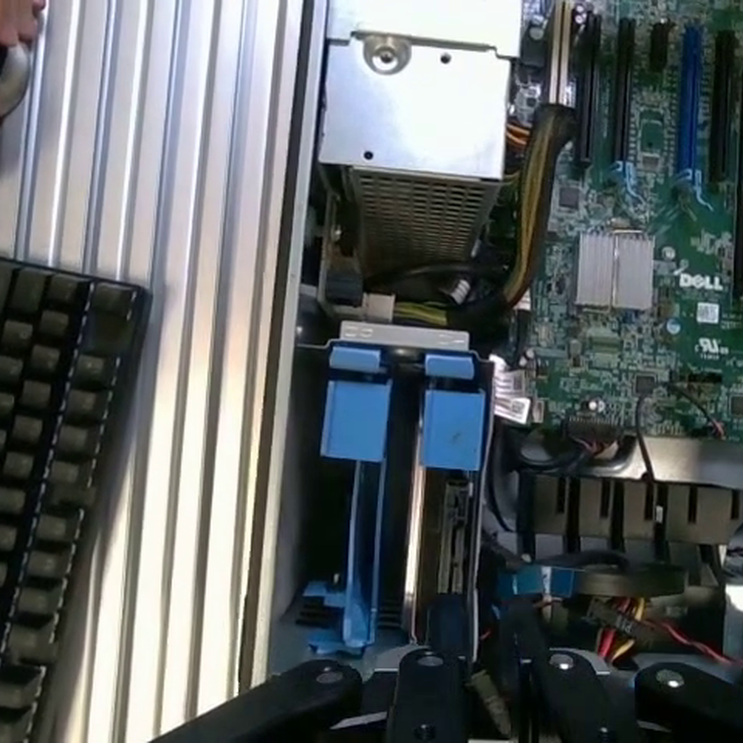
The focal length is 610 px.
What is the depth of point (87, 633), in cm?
34.5
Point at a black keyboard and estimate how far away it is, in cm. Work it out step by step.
Position in the image: (39, 341)
Edge pixels: (44, 270), (44, 684)
Span in pixels = 684 - 270 = 414 px
Real span ≈ 21.9 cm
Distance from the camera = focal length · real span / span in pixels = 610 · 21.9 / 414 = 32.3 cm
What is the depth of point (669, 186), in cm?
35.6
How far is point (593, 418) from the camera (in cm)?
34.6
